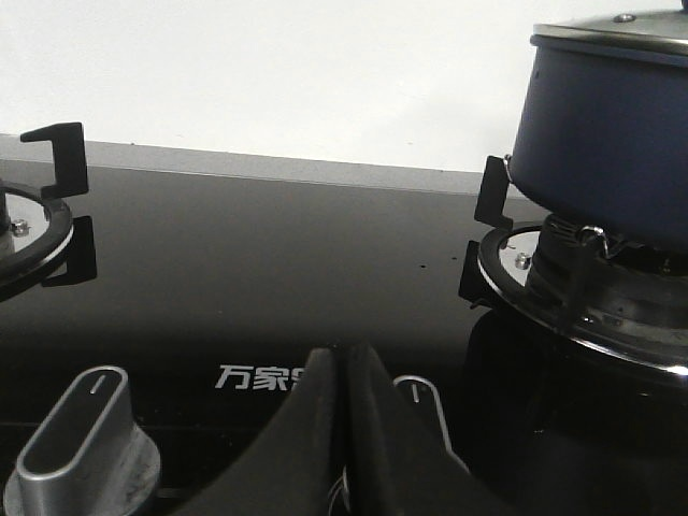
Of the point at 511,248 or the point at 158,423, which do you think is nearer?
the point at 158,423

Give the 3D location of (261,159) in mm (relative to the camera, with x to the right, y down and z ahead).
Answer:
(-86, -80, 551)

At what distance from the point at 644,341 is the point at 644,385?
0.028m

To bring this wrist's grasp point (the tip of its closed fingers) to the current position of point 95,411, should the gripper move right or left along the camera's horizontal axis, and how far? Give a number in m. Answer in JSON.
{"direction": "left", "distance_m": 0.069}

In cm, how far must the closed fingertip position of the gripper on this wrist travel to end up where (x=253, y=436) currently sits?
10.6

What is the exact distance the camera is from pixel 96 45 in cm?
50.7

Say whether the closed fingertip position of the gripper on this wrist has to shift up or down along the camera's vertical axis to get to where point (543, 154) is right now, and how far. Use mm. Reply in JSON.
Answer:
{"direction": "up", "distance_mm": 77}

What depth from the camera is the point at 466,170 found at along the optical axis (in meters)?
0.584

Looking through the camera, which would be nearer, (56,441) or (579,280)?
(56,441)

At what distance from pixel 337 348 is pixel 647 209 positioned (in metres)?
0.160

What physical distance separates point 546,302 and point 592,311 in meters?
0.025

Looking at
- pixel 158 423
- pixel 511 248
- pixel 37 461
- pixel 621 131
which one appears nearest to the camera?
pixel 37 461

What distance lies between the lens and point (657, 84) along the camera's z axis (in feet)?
0.756

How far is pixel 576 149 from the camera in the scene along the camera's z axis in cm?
26.4

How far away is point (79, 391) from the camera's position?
0.510ft

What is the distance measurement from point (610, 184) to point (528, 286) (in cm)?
8.8

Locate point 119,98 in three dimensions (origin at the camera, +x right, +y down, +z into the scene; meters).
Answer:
(-0.223, -0.137, 0.529)

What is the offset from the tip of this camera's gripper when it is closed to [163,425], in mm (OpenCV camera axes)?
(-70, 40, 91)

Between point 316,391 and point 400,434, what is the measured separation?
18 mm

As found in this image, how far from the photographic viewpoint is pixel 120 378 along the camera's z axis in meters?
0.163

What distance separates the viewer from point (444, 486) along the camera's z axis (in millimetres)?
67

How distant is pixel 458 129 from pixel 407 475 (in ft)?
1.731

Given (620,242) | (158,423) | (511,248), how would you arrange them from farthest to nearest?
(511,248) > (620,242) > (158,423)

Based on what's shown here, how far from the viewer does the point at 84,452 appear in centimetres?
13.7

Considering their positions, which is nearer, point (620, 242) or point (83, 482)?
point (83, 482)

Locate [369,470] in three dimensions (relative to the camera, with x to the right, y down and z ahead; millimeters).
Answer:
(3, 32, 73)

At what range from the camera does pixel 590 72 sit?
251 millimetres
